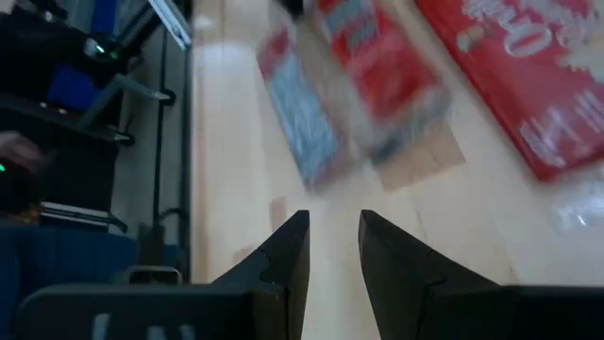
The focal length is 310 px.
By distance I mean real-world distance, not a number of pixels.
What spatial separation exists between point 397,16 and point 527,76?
9.5 centimetres

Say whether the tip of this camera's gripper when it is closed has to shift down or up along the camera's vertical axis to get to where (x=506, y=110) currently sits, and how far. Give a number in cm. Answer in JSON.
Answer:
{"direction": "up", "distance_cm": 4.7}

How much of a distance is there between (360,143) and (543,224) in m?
0.100

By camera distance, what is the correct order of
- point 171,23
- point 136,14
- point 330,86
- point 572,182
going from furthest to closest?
point 136,14 > point 171,23 > point 330,86 > point 572,182

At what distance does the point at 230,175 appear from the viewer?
0.860ft

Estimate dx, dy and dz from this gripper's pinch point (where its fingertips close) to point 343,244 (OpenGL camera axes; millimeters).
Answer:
(12, -23, -66)

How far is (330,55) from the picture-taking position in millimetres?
227

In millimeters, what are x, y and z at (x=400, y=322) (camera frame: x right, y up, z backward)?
(22, -35, -70)

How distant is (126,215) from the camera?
218.6 cm

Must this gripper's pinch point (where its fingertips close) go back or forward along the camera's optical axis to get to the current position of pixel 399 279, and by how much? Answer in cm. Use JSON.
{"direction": "back", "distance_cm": 4.0}

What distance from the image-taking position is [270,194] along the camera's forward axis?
22.5cm

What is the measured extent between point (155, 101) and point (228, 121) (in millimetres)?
2520

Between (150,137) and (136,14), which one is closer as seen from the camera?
(136,14)

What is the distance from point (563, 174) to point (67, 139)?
292.3cm

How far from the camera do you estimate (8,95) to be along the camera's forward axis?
207.6 cm

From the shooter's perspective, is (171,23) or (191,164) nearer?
(191,164)

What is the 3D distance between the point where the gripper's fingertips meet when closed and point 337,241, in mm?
73

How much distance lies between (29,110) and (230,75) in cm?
265.4

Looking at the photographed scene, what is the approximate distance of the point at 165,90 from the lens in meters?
2.401

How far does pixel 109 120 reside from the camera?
2.658m

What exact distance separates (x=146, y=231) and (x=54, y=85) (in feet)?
8.226

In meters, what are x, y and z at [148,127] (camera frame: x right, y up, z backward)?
(-1.230, 0.352, -2.410)

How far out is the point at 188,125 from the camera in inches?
13.22

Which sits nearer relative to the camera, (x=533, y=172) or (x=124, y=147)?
(x=533, y=172)

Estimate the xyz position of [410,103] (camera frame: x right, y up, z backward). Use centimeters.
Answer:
(6.1, 3.9, -17.5)

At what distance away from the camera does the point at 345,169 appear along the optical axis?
0.190 meters

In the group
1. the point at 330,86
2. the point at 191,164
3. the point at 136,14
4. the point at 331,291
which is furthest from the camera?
the point at 136,14
